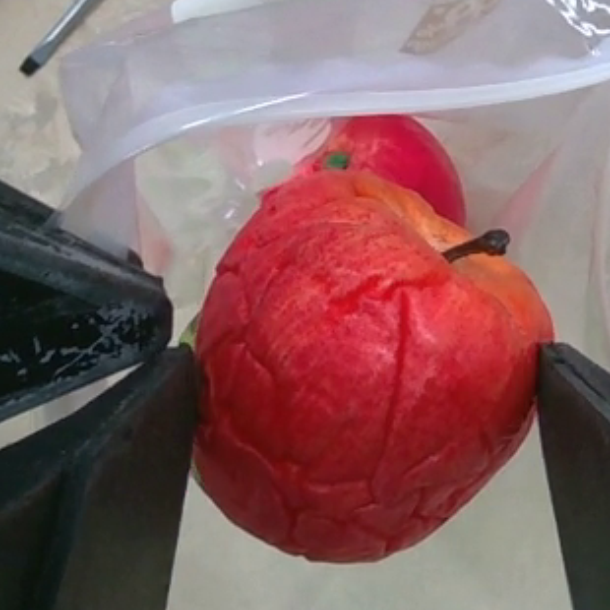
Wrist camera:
- Tell me the width of the red fruit seen at (376,323) in the real world.
(1) 6 cm
(2) 26 cm
(3) 16 cm
(4) 9 cm
- (1) 6 cm
- What depth does the camera see the red fruit seen at (376,323) at?
(1) 13 cm
(2) 4 cm
(3) 7 cm
(4) 23 cm
- (1) 13 cm
